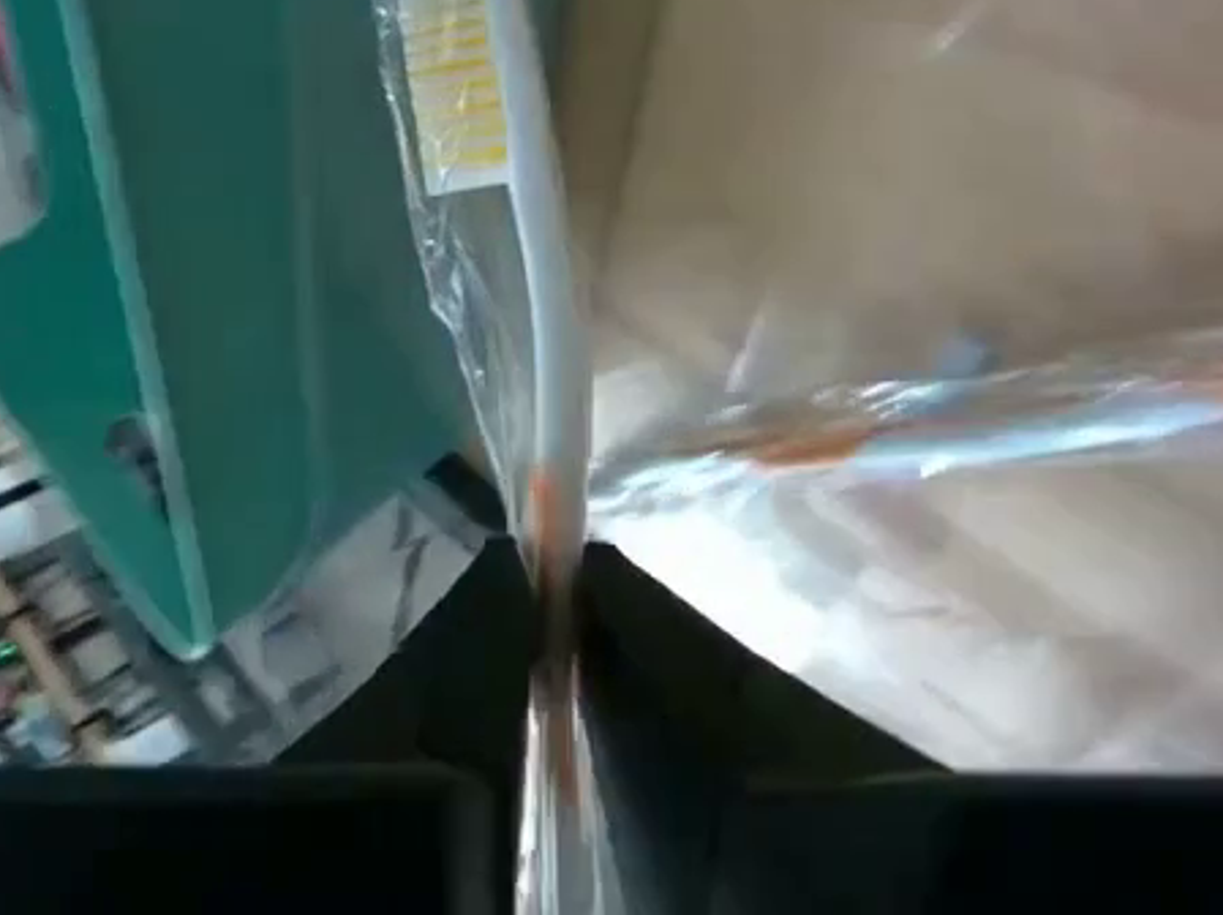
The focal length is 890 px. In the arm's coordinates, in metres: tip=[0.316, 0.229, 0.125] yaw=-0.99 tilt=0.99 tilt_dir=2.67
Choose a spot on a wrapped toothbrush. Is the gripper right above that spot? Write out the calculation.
Wrapped toothbrush: pixel (543, 524)
Spot straight below the gripper: (1017, 295)
Gap right in the image: about -0.003 m
Gap up in the image: about 0.012 m, ignoring height (the point only appears below the landing spot because of the viewpoint)
Image right, in the arm's axes = (cos(yaw), sin(yaw)) = (cos(-0.99), sin(-0.99)) = (0.549, -0.836)
Image up, in the arm's axes = (-sin(yaw), cos(yaw)) = (0.836, 0.549)
Move = gap right * image right + gap up * image up = -0.003 * (0.549, -0.836) + 0.012 * (0.836, 0.549) = (0.008, 0.009) m
New position = tip + move = (0.316, 0.229) + (0.008, 0.009) = (0.324, 0.238) m
Distance to move = sqrt(0.008^2 + 0.009^2) = 0.012 m
Lined up (within 0.02 m)? 0.012 < 0.02, so yes
